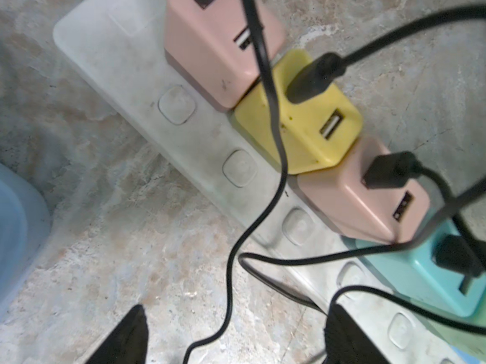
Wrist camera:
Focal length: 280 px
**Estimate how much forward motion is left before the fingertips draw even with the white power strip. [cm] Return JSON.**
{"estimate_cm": 8}

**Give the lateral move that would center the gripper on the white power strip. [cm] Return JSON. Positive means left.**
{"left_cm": 6}

